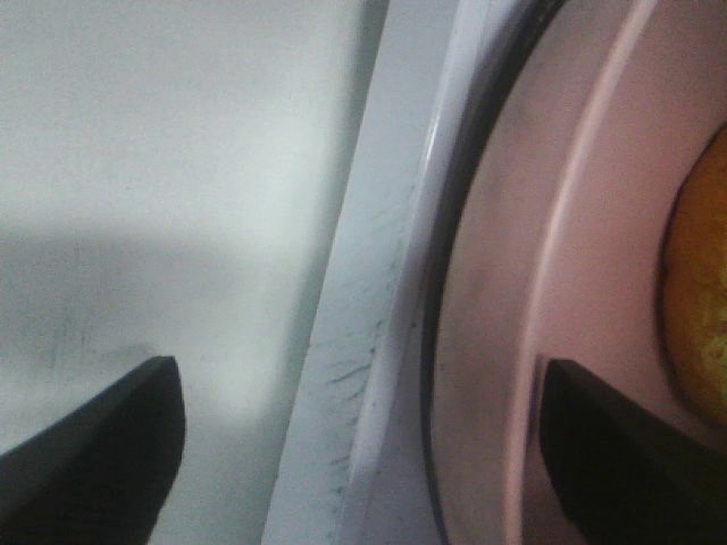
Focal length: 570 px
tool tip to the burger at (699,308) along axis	27 millimetres
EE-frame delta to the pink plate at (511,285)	right 22 millimetres, up 37 millimetres, back 23 millimetres
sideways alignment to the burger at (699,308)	right 86 millimetres
